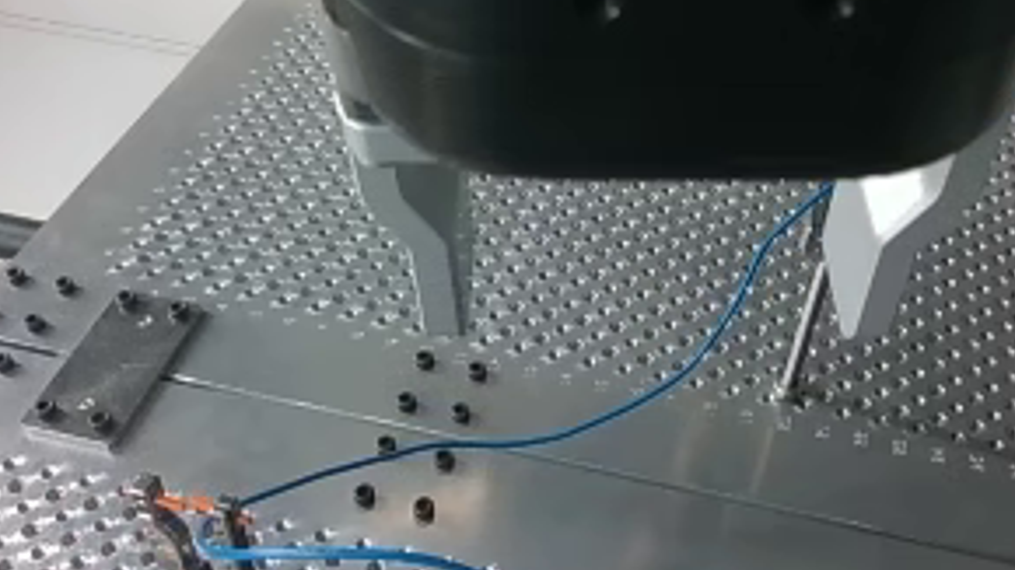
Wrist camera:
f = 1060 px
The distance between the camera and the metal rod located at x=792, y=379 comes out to twenty-three inches.
